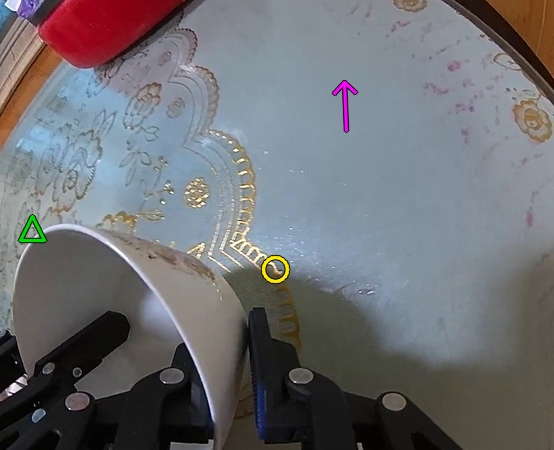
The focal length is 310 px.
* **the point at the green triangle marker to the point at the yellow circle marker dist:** 352mm.
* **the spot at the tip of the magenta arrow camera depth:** 163mm.
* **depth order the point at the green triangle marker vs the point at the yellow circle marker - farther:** The point at the green triangle marker.
